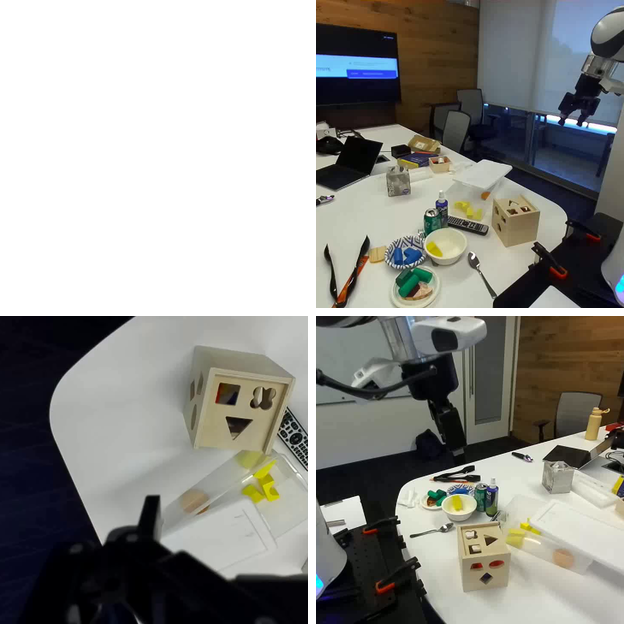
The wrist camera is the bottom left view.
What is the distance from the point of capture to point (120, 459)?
2.302ft

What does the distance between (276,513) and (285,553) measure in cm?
20.7

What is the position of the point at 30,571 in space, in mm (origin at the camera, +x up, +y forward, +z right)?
(-643, 2061, -772)

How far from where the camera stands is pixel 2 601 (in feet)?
7.207

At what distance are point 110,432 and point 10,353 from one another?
92.3 cm

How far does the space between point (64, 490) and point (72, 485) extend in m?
0.052

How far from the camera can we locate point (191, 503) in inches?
27.51

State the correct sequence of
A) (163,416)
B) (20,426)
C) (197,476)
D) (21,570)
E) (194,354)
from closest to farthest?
(194,354) < (163,416) < (197,476) < (20,426) < (21,570)

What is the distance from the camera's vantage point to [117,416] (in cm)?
64.6

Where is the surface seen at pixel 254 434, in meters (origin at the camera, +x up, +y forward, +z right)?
(0.061, 0.531, 0.174)

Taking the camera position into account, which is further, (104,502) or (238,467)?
(104,502)

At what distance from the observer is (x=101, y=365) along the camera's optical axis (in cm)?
58.8

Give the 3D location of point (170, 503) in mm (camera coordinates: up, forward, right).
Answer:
(-83, 766, 41)

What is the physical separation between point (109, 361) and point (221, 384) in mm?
213

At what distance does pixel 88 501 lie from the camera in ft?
2.499

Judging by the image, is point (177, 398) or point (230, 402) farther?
point (177, 398)

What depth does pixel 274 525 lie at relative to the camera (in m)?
0.771

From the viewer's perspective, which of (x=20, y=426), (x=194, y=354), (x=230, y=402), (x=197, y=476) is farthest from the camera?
(x=20, y=426)

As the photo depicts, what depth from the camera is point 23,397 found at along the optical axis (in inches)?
56.74

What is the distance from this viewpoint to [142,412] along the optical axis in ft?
2.105

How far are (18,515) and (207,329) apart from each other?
1.584 m

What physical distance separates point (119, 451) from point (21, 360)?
91.3 cm

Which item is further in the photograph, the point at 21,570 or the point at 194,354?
the point at 21,570
